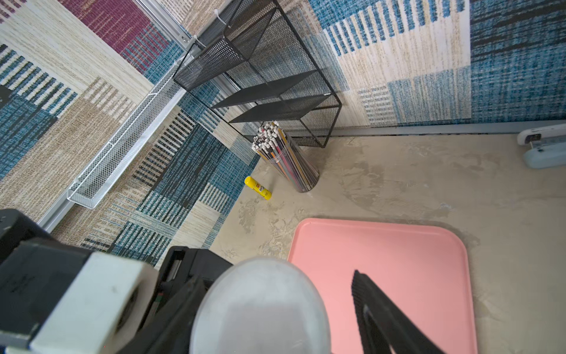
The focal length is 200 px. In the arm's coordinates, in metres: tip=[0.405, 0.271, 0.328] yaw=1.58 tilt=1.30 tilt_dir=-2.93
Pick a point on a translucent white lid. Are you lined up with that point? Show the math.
Translucent white lid: at (259, 307)
Spot straight below the gripper: (280, 288)
Offset right in the image ≈ -0.002 m
Offset up in the image ≈ -0.010 m
Image right, in the arm's axes = (cos(yaw), sin(yaw)) = (cos(1.58), sin(1.58)) = (-0.009, 1.000)
Image up, in the arm's axes = (-sin(yaw), cos(yaw)) = (-1.000, -0.009)
Move = offset right * image right + offset up * image up = -0.002 * (-0.009, 1.000) + (-0.010) * (-1.000, -0.009) = (0.010, -0.002) m
New position = tip + move = (0.405, 0.271) + (0.010, -0.002) = (0.415, 0.269) m
Length of the move = sqrt(0.010^2 + (-0.002)^2) = 0.010 m
Lined up (within 0.02 m)? 0.010 < 0.02, so yes
